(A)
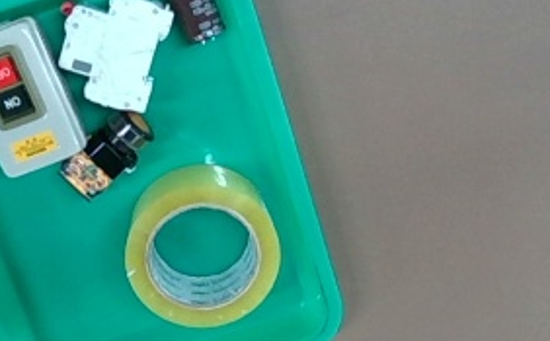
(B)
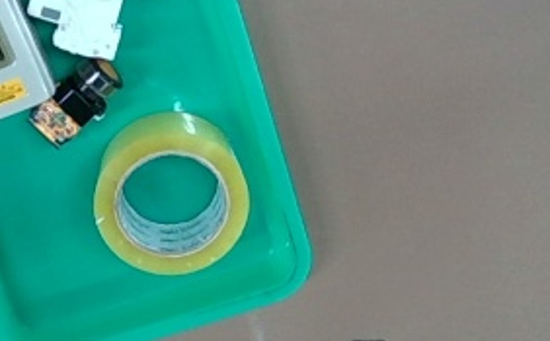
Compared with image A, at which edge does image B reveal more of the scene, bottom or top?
bottom
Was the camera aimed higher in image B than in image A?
no
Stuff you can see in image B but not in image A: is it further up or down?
down
